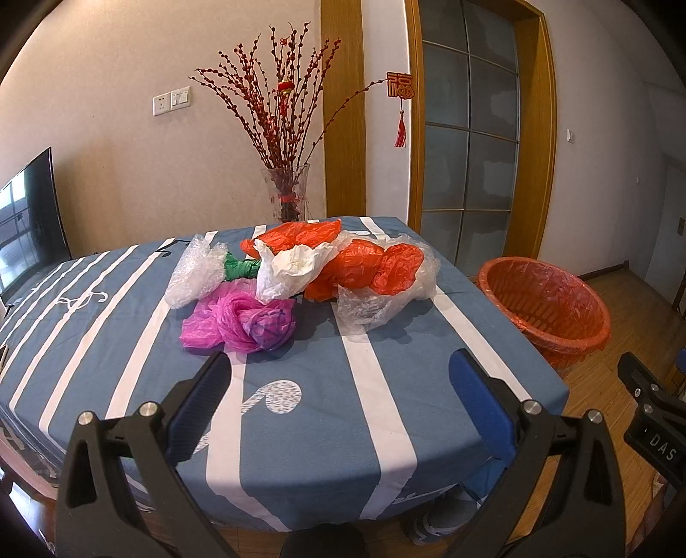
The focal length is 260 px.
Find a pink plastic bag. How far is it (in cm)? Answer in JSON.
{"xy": [232, 316], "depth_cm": 24.2}
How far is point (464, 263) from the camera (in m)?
1.705
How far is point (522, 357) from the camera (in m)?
0.238
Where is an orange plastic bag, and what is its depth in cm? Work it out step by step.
Location: (401, 262)
Endpoints: (387, 294), (408, 244)
Apparent span = sqrt((408 - 387)**2 + (294 - 244)**2) = 54 px
Physical span ~ 5.8 cm
Depth = focal length * physical span / apparent span = 260 * 5.8 / 54 = 27.9 cm
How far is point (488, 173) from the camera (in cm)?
139.1
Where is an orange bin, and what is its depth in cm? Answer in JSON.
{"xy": [561, 314], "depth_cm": 42.5}
